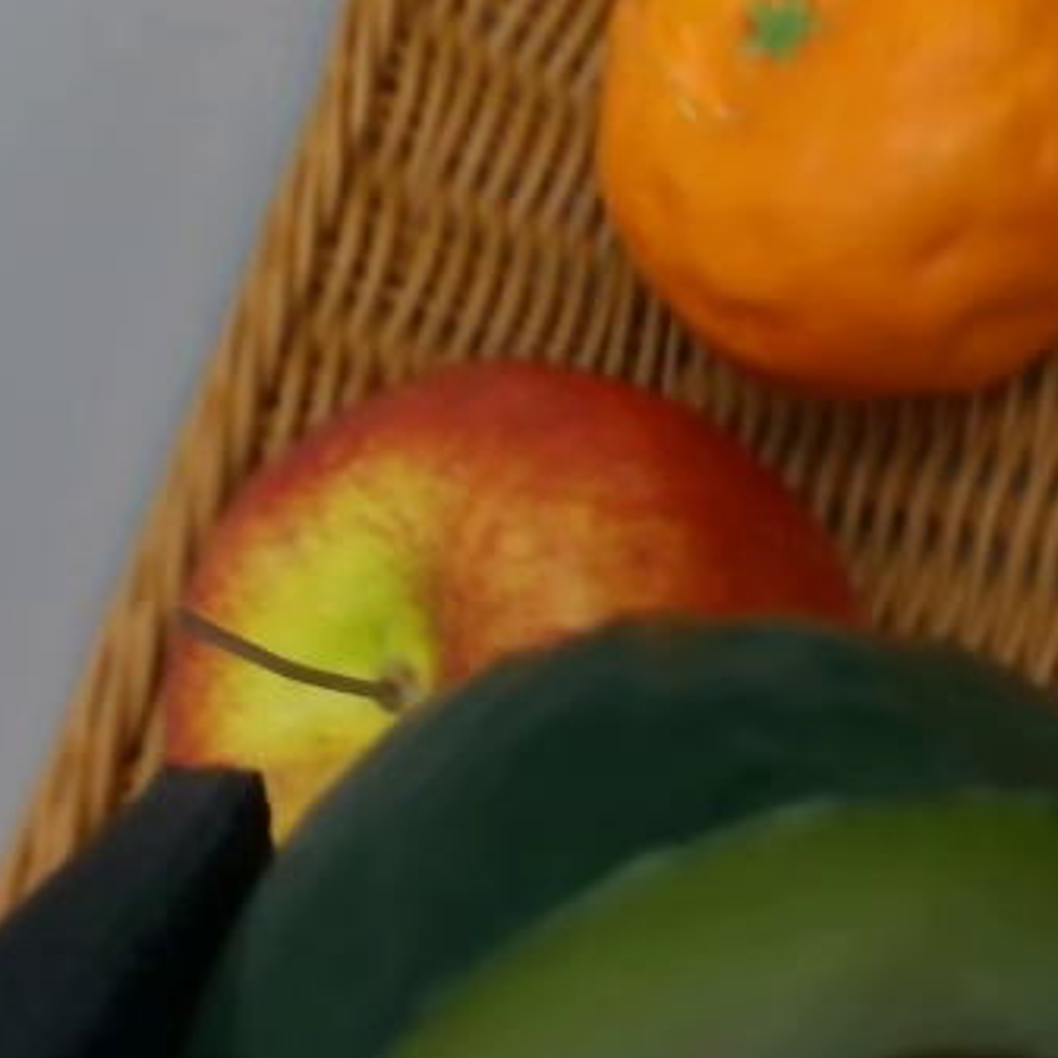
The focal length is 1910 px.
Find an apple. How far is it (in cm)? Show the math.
Position in the image: (477, 514)
Opposite edges: (168, 676), (748, 456)
Size in the image = √((748 − 168)² + (676 − 456)²) = 620 px
Real size ≈ 6.5 cm
Distance from the camera = focal length × real size / size in the image = 1910 × 6.5 / 620 = 20.0 cm
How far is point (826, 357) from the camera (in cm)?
20.8
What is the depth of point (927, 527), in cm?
23.7
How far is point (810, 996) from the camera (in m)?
0.079
